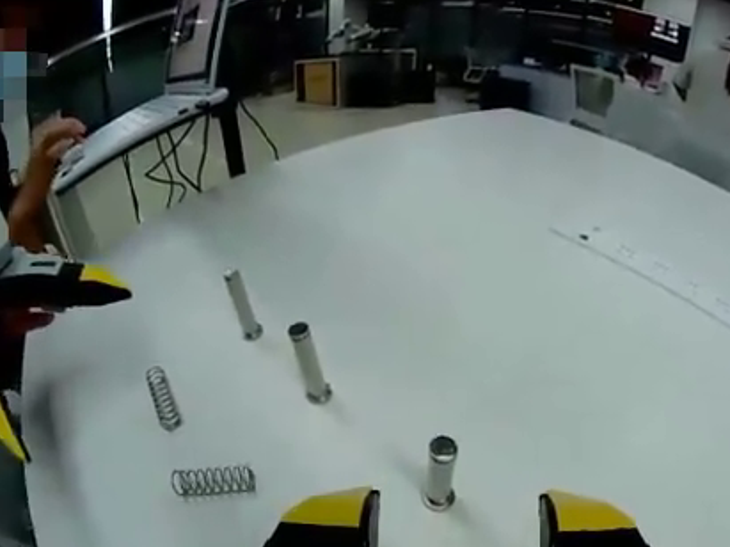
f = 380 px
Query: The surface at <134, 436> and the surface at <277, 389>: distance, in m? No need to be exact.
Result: 0.12 m
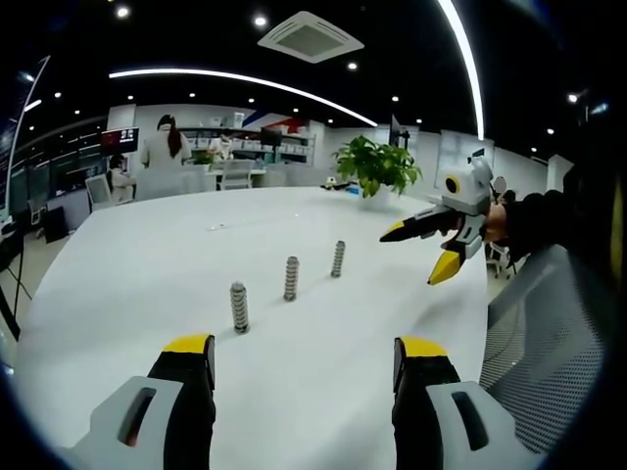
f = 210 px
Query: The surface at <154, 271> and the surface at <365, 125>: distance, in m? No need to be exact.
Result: 7.07 m
